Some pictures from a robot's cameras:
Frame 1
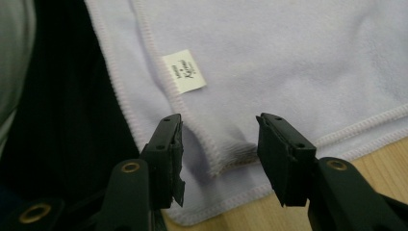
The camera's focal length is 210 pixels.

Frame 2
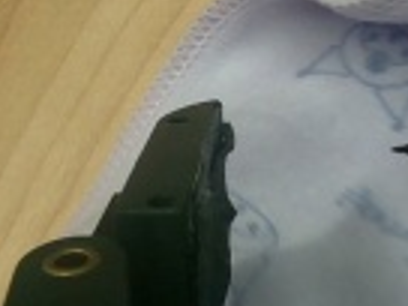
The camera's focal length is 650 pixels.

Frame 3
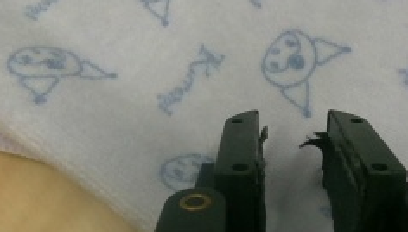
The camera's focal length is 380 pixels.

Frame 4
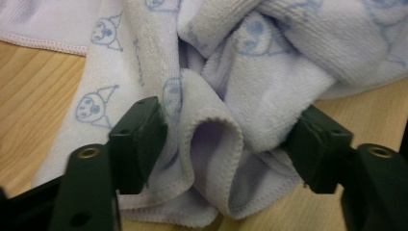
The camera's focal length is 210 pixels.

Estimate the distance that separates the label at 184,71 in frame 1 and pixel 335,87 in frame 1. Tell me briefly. About 12.3 centimetres.
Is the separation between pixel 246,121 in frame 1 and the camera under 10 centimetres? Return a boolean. false
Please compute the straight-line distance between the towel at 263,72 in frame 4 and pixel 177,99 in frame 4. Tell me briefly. Somewhere around 4.0 centimetres.
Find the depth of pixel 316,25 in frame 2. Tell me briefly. It's about 15.6 centimetres away.
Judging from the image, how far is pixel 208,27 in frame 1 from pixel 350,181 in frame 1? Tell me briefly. Best guess: 15.1 centimetres.
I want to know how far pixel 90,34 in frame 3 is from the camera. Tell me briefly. Around 16.8 centimetres.
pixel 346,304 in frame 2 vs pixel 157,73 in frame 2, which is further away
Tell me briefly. I'd go with pixel 157,73 in frame 2.
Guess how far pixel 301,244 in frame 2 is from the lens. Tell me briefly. Looks like 12.6 centimetres.
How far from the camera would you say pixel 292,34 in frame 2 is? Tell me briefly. It's roughly 15.6 centimetres from the lens.
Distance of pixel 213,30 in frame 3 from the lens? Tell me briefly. It's 16.3 centimetres away.
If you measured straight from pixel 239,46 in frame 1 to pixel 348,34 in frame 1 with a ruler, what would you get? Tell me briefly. I'd say 9.9 centimetres.
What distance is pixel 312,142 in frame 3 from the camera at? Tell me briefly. I'd say 12.4 centimetres.
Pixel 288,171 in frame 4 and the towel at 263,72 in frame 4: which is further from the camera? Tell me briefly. Farther: pixel 288,171 in frame 4
